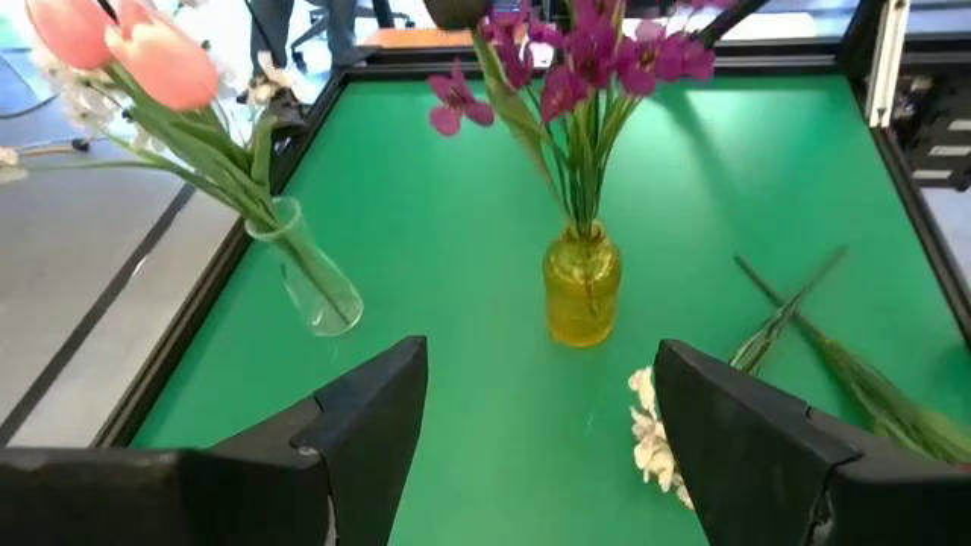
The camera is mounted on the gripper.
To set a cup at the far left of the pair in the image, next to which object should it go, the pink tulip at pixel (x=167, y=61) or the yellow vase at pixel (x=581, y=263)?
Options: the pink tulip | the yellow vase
the pink tulip

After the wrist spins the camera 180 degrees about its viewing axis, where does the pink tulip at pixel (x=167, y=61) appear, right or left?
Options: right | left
right

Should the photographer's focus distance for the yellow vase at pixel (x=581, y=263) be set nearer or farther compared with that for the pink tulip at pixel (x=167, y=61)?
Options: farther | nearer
farther

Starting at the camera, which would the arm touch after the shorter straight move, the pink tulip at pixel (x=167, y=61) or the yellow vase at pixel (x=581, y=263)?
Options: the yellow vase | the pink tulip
the pink tulip

